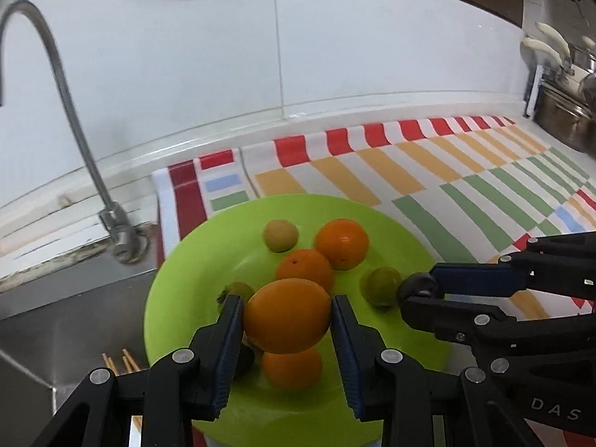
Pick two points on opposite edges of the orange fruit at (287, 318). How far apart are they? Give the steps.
True span ~ 3.0 cm
Opposite edges: (287, 278), (287, 353)
Span in pixels = 353 - 278 = 75 px
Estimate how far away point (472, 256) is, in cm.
22.9
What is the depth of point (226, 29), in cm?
25.6
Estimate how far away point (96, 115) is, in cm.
25.4
